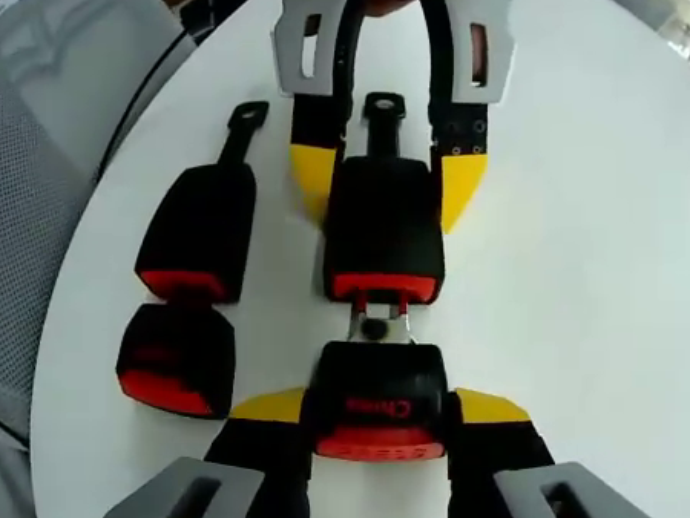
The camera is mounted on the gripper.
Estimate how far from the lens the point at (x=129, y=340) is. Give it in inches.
It's 4.6 inches away.

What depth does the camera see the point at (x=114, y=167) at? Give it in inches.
8.3 inches, roughly.

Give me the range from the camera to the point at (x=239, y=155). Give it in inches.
The depth is 7.4 inches.

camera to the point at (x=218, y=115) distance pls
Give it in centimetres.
About 23.0 centimetres.

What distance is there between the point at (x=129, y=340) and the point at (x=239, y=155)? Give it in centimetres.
Just about 12.6 centimetres.

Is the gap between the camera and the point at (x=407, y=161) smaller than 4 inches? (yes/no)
No

